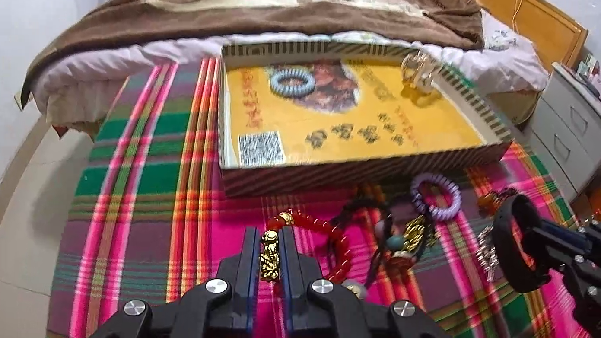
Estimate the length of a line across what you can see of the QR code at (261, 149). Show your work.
Actual size ≈ 4.0 cm
Opposite edges: (238, 152), (282, 147)
Size in pixels = sqrt((282 - 238)^2 + (152 - 147)^2) = 44 px
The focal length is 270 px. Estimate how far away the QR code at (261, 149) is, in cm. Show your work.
Depth = focal length * actual size / size in pixels = 270 * 4.0 / 44 = 24.5 cm
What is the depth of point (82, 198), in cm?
20.0
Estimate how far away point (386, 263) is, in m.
0.168
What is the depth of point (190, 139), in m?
0.254
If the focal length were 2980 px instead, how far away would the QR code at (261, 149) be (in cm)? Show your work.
Depth = focal length * actual size / size in pixels = 2980 * 4.0 / 44 = 270.9 cm
